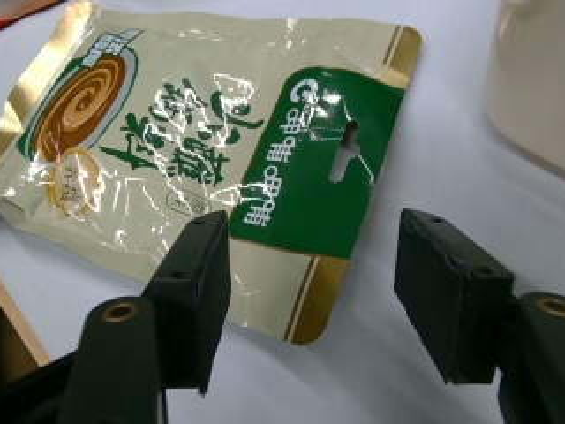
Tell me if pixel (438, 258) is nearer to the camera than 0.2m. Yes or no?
yes
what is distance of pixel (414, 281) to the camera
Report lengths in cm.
approximately 8.8cm
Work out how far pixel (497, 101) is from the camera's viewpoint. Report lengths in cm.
approximately 11.7cm
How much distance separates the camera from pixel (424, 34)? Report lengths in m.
approximately 0.156m
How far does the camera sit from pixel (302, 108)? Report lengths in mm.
approximately 145mm
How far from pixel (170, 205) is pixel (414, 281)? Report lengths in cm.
approximately 9.3cm
